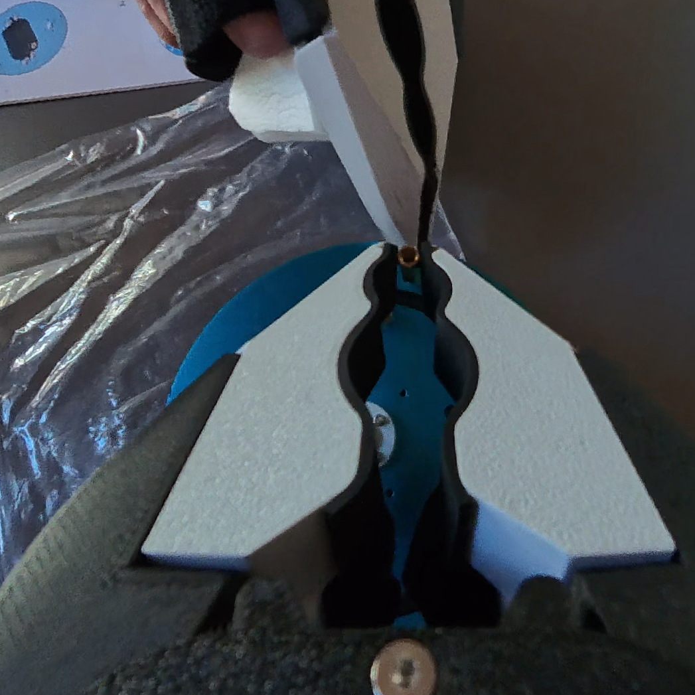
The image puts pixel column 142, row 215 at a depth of 0.215 m.
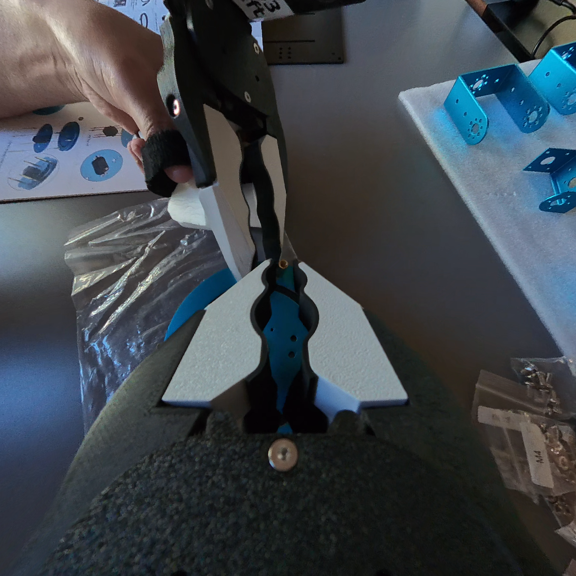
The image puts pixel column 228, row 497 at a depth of 0.044 m.
